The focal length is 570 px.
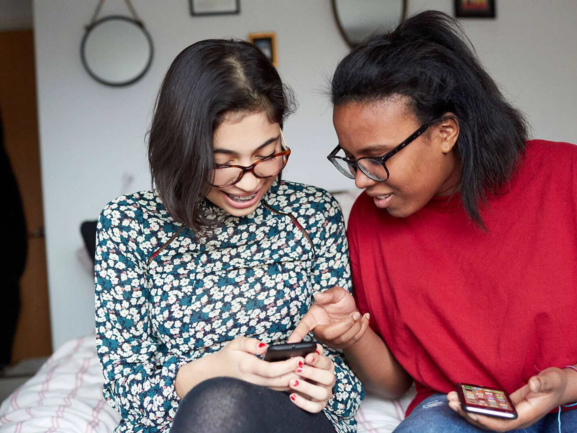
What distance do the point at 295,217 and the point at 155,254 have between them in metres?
0.34

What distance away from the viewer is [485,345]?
1201mm

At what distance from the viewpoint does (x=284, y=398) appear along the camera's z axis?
1.05m

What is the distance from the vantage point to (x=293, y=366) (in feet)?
3.44

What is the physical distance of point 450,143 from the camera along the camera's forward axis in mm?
1221

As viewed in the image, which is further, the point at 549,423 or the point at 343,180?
the point at 343,180

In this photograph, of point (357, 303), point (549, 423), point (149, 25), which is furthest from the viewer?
point (149, 25)

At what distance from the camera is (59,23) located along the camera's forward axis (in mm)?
2700

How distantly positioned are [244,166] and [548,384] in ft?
2.27

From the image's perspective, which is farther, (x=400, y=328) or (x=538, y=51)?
(x=538, y=51)

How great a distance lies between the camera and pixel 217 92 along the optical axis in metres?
1.15

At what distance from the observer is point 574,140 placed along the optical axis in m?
2.88

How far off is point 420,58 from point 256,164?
0.41 meters

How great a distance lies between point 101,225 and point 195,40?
167cm

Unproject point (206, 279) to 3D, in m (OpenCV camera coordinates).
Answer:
(-0.18, 0.14, 1.29)

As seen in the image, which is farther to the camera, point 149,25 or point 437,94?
point 149,25

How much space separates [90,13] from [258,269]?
1945 millimetres

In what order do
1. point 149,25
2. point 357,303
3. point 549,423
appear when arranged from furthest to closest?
point 149,25 → point 357,303 → point 549,423

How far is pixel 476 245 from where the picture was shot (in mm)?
1249

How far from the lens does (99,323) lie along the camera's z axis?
1.22 meters

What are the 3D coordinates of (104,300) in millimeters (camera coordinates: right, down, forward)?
(-389, 177, 1219)

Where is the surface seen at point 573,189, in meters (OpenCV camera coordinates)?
(0.59, -0.05, 1.17)

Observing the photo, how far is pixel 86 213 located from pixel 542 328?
2217 millimetres
